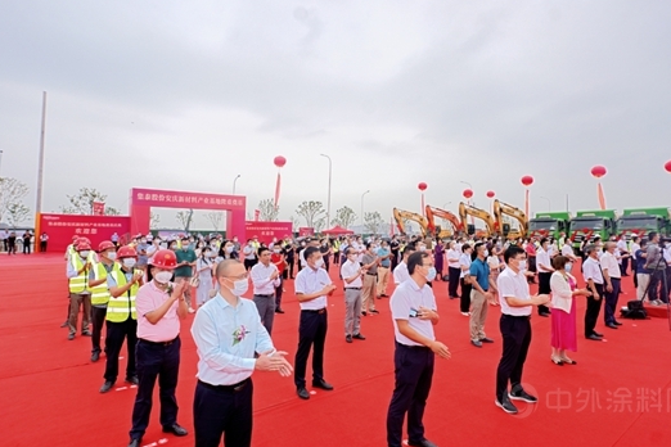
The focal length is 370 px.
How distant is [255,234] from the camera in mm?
31227

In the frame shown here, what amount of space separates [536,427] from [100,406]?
4.62 metres

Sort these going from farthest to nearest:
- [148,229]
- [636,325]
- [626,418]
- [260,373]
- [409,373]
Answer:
[148,229]
[636,325]
[260,373]
[626,418]
[409,373]

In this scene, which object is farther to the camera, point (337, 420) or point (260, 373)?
point (260, 373)

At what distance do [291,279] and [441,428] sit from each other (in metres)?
11.9

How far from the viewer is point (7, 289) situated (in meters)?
11.9

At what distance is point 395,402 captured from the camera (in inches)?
126

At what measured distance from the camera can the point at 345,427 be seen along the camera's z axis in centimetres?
376

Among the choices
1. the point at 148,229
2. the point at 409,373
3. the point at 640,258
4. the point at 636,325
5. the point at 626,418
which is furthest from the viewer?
the point at 148,229

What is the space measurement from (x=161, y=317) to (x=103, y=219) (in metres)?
26.7

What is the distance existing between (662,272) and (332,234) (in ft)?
85.9

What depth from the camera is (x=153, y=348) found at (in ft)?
11.4

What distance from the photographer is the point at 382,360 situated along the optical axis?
573 centimetres

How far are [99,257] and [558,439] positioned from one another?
19.3 feet

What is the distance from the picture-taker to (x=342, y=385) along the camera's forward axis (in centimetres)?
475

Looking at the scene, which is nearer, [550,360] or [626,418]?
[626,418]

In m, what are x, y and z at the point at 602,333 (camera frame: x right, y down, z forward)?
(5.19, 2.14, 7.10)

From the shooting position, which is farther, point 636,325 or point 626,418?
point 636,325

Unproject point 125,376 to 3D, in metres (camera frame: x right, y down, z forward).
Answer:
(-2.76, 2.02, 5.07)

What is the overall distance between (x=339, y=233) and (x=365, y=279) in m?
24.9

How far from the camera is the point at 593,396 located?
4.42 meters

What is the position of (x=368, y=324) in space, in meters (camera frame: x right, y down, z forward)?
(0.72, 2.19, 8.09)

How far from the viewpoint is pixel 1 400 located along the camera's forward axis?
4409 mm
